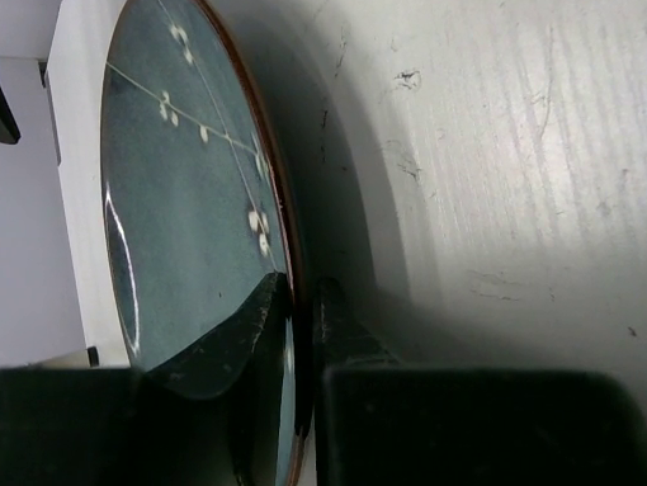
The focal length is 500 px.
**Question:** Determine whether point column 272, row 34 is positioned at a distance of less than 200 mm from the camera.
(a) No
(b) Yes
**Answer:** (b)

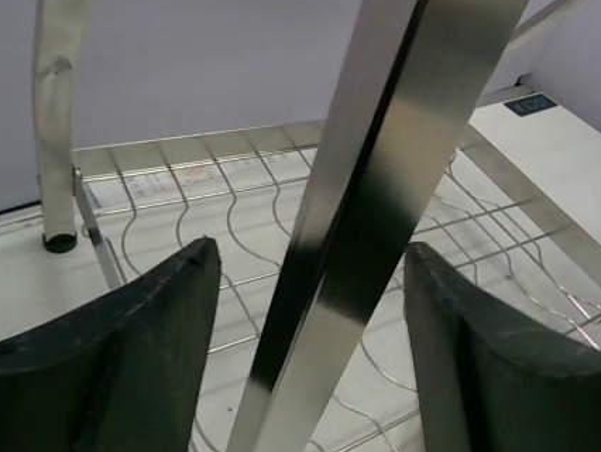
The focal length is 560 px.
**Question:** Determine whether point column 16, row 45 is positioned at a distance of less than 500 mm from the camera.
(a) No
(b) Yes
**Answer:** (b)

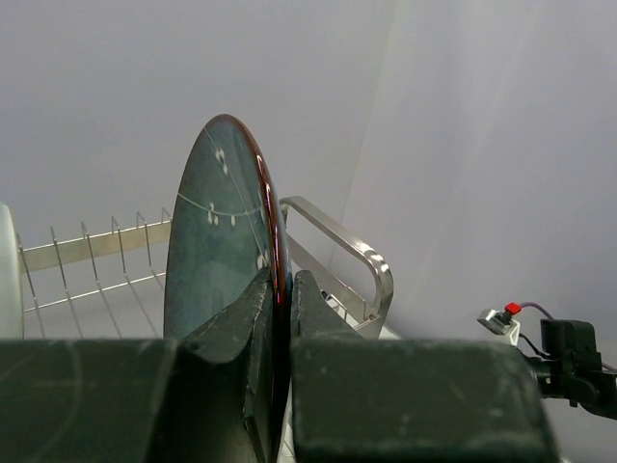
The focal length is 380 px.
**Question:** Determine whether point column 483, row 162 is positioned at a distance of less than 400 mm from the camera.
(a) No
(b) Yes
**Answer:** (a)

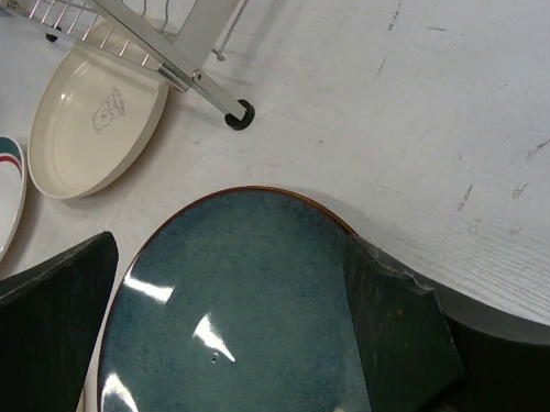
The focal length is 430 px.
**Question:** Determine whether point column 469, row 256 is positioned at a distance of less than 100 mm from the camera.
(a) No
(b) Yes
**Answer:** (a)

